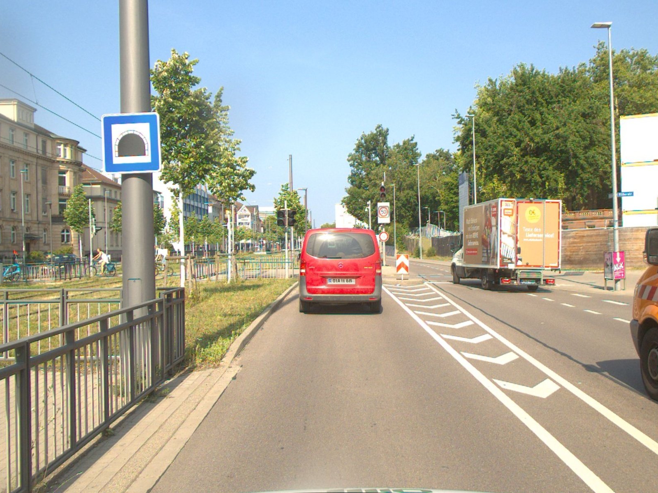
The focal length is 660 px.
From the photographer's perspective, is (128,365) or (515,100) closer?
(128,365)

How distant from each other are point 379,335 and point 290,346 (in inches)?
71.3

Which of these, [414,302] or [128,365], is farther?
[414,302]

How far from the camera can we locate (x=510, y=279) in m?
21.8

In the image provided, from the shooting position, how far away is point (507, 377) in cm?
761

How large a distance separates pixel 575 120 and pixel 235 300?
146 feet

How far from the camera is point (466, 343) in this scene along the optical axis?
10.2 metres

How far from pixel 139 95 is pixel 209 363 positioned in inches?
405

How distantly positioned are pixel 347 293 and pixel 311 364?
5.62 m

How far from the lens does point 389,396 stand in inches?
266

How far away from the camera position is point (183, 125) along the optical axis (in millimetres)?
17014

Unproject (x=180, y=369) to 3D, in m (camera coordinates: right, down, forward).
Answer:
(-1.65, 1.30, 7.45)

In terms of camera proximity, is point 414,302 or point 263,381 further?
point 414,302

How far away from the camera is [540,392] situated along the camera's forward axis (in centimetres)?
685

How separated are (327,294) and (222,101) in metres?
6.56

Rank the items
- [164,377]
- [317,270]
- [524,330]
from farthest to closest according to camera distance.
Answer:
1. [317,270]
2. [524,330]
3. [164,377]

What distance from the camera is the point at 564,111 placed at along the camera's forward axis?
179ft

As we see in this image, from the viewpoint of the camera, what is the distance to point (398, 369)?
27.0 feet

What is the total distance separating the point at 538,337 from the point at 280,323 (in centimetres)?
498

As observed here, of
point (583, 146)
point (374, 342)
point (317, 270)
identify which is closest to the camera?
point (374, 342)

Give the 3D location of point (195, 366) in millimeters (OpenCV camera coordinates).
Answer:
(-1662, 1427, 8329)

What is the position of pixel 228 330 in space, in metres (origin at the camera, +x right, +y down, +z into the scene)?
(-1.64, 1.31, 10.88)

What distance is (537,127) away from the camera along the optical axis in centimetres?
5648
